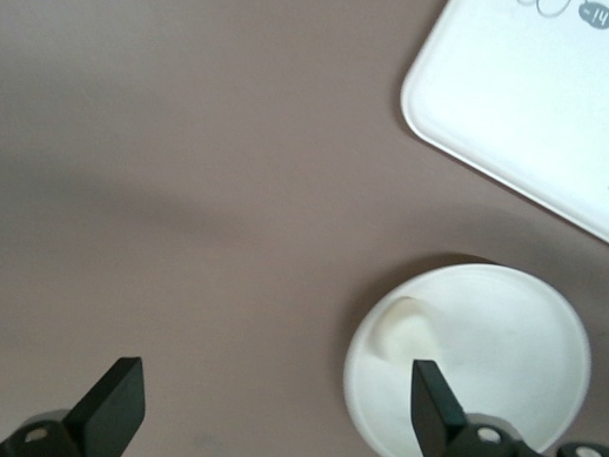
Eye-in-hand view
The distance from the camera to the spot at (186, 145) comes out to 35.1 centimetres.
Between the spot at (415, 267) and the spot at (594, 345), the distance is 17.5 centimetres.
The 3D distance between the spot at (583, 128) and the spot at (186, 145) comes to 30.5 centimetres.
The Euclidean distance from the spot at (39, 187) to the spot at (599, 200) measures 44.5 centimetres.
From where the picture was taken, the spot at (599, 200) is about 35.7 centimetres away.
